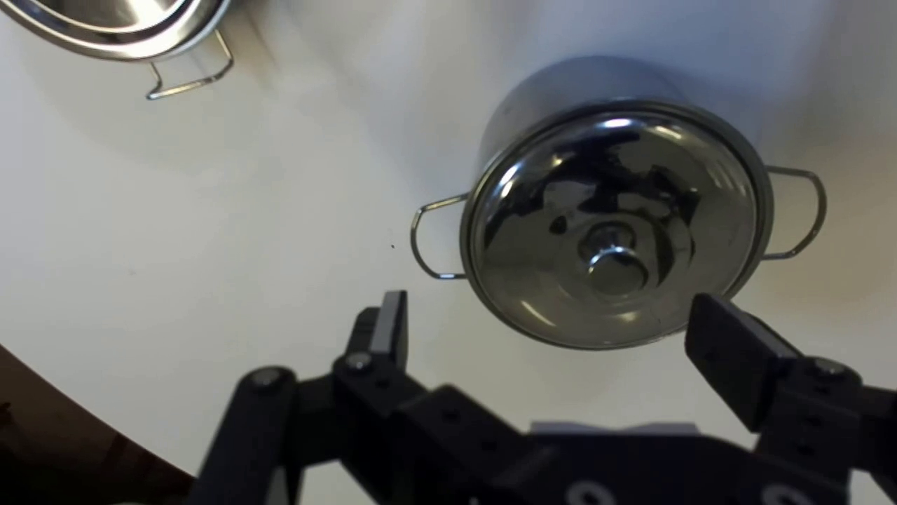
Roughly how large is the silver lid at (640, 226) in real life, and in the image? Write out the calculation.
Real size ≈ 9.3 cm
Endpoints: (462, 238), (772, 218)
Apparent size = sqrt((772 - 462)^2 + (238 - 218)^2) = 311 px
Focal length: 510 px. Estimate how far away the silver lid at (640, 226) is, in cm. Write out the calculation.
Distance = focal length * real size / apparent size = 510 * 9.3 / 311 = 15.3 cm
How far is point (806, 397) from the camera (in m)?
0.099
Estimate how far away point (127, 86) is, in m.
0.230
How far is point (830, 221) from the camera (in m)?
0.231
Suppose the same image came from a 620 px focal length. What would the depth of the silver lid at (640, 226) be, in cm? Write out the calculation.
Distance = focal length * real size / apparent size = 620 * 9.3 / 311 = 18.5 cm
